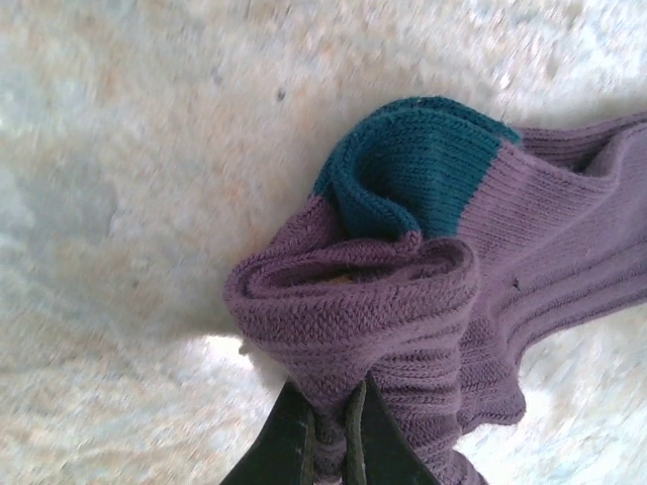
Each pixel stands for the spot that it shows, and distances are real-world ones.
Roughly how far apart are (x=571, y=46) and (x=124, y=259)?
0.408 ft

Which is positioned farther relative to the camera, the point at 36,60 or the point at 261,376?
the point at 261,376

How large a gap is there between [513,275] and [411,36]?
0.242 feet

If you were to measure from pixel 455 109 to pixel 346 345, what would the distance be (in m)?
0.056

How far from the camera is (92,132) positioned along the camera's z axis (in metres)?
0.068

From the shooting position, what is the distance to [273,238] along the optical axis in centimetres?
9.0

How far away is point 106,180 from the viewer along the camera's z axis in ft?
0.237

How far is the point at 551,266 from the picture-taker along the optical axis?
0.416 ft

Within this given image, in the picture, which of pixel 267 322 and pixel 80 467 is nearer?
pixel 267 322

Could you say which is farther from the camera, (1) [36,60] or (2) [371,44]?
(2) [371,44]

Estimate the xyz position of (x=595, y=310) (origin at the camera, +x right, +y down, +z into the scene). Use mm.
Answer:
(105, 26, 151)

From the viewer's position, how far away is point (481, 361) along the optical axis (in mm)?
116

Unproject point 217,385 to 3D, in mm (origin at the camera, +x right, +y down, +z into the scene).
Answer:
(-27, 36, 102)

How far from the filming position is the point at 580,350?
18.3 centimetres

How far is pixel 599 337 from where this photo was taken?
0.187m

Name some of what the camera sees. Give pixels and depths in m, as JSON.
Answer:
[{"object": "tabletop", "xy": [122, 152], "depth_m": 0.072}, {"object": "purple sock", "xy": [404, 293], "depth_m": 0.072}]

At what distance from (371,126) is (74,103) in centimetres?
5.3

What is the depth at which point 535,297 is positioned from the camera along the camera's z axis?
0.131m
